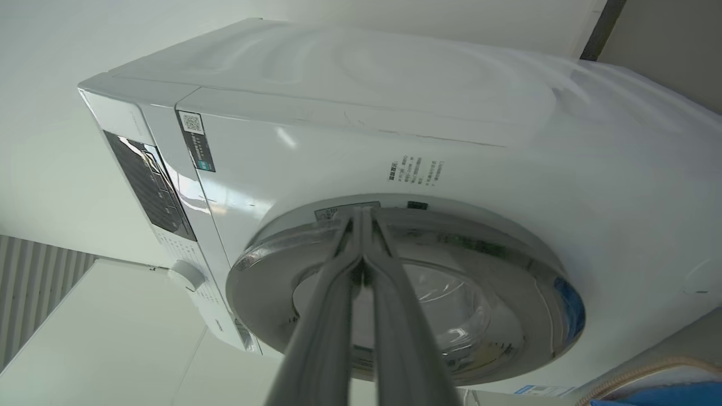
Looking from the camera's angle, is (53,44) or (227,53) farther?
(53,44)

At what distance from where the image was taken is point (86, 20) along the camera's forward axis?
0.763 meters

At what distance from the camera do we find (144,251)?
4.945 ft

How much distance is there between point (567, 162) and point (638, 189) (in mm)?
81

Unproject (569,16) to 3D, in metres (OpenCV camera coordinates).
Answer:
(0.509, -0.439, 0.646)

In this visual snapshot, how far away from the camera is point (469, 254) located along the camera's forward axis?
0.255m

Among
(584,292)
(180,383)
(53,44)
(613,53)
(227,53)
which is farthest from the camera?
(180,383)

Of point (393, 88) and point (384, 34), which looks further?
point (384, 34)

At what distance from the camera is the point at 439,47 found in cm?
58.7

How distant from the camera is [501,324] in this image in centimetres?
38.9

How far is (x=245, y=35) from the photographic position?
0.529 meters

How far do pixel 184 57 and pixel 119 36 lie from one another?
673 millimetres

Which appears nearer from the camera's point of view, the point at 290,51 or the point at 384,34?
the point at 290,51

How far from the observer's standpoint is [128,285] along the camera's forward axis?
1.626 meters

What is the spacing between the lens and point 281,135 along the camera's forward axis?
25.1cm

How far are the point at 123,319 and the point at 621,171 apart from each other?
2.069m

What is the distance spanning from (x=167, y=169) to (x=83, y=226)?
1731 mm

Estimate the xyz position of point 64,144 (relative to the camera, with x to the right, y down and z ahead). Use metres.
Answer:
(-1.197, -0.222, 1.081)

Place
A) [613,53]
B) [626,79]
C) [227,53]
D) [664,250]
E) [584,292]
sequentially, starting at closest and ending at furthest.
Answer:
[664,250]
[584,292]
[227,53]
[626,79]
[613,53]

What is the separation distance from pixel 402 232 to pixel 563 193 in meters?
0.160

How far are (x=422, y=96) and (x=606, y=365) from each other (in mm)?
590

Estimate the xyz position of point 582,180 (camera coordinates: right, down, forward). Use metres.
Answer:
(0.205, -0.016, 0.249)

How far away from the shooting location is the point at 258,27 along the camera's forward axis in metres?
0.619
